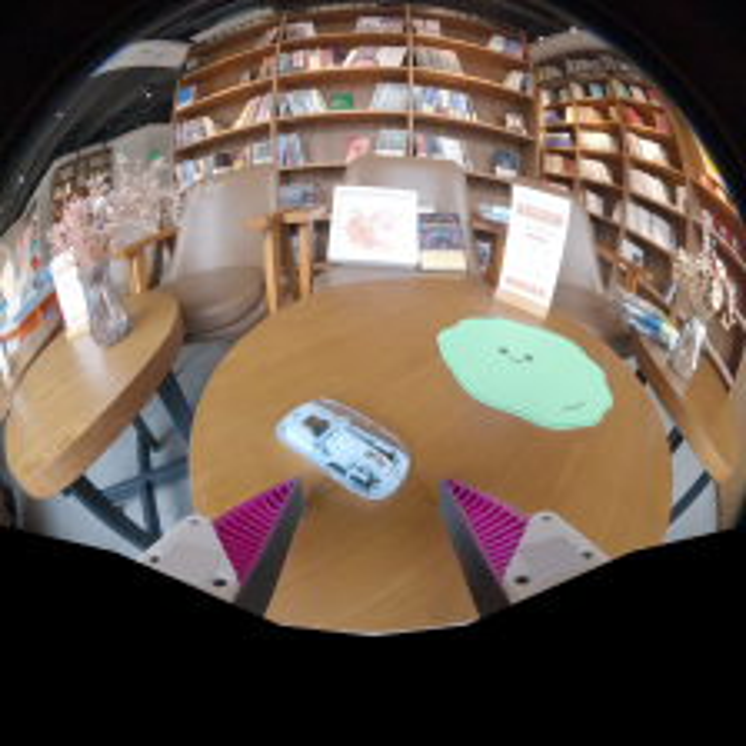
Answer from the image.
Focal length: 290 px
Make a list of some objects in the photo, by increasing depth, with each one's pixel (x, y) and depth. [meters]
1. green mouse pad: [534, 374], 0.319 m
2. white menu sign: [541, 221], 0.376 m
3. book: [441, 238], 0.896 m
4. white framed picture: [371, 224], 0.898 m
5. brown leather chair: [437, 184], 0.901 m
6. brown leather chair: [224, 264], 0.973 m
7. book: [391, 141], 1.387 m
8. book: [507, 161], 1.483 m
9. book: [354, 144], 1.570 m

